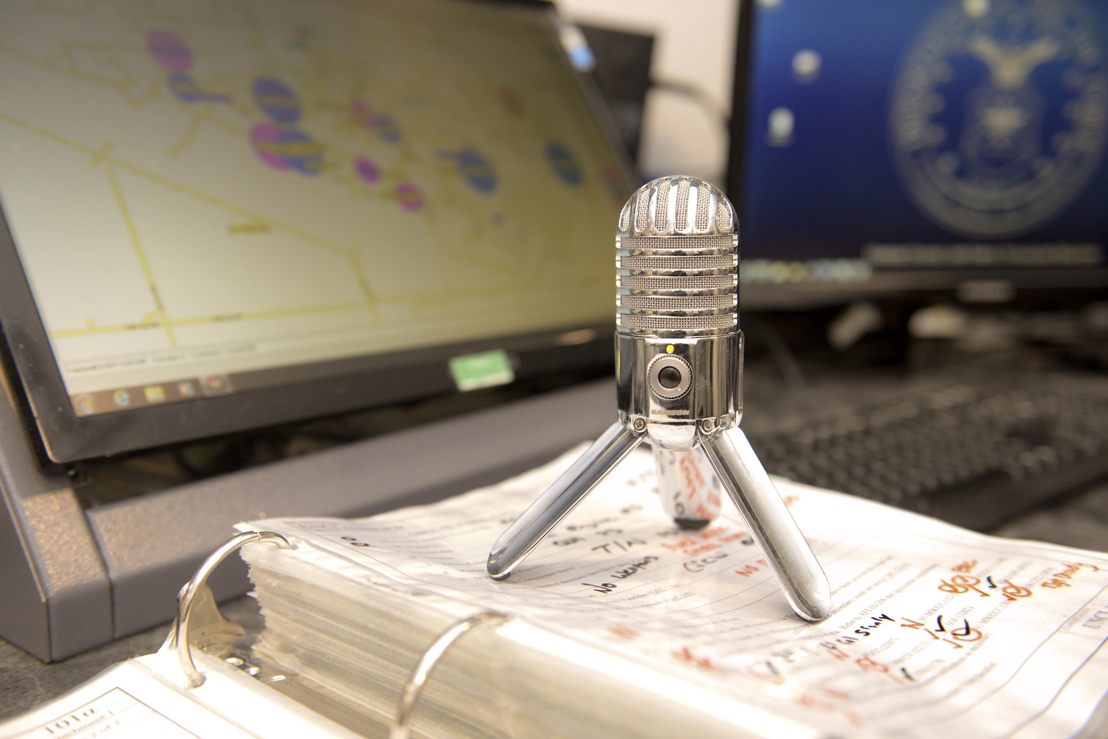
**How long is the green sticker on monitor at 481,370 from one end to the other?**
Approximately 4.0cm.

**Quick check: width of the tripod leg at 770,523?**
The tripod leg at 770,523: about 1.5cm.

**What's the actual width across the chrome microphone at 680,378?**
About 4.6cm, judging by the image.

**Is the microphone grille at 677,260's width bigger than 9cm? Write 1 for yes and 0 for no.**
0

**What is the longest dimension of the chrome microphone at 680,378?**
close to 16.9cm

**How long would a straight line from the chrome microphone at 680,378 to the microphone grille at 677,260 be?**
It's about 4.4cm.

